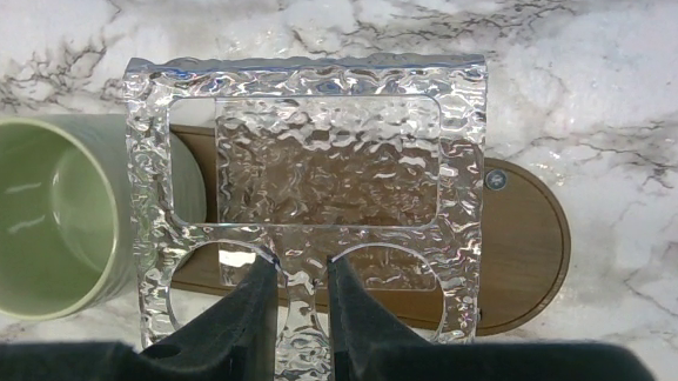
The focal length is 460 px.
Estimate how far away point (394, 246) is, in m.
0.14
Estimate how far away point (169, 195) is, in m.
0.14
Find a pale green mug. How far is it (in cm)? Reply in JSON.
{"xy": [38, 192], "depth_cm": 26.4}
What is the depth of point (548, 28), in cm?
26.3
